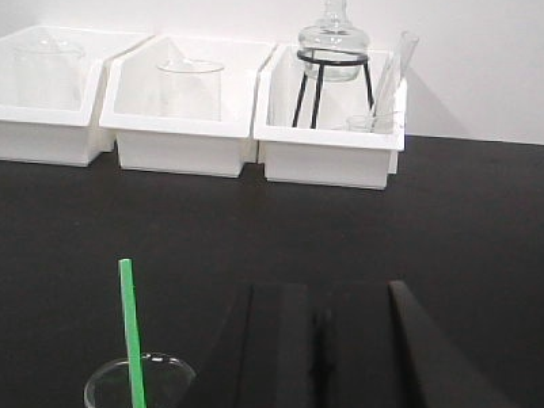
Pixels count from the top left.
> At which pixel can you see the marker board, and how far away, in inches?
I can't find the marker board in this picture.
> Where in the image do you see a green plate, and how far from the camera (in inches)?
The camera can't see the green plate from here.
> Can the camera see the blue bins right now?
Nope
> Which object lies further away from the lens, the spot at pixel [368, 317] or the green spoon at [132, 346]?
The green spoon at [132, 346]
